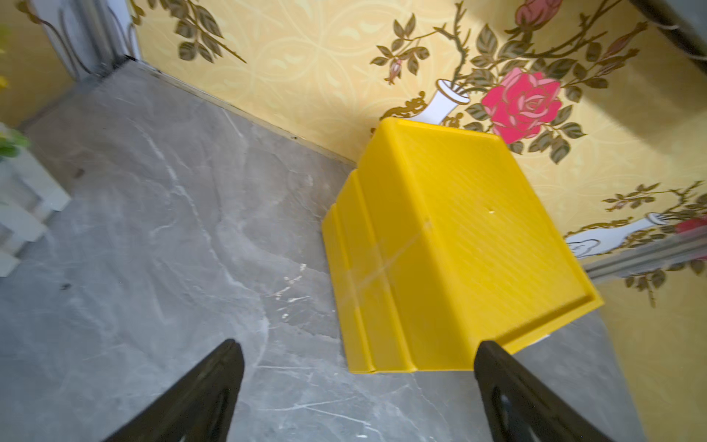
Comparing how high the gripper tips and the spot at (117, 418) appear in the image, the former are higher.
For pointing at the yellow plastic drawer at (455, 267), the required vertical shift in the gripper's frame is down.
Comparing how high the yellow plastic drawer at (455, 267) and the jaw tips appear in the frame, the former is higher.
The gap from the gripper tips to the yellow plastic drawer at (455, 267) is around 12cm.
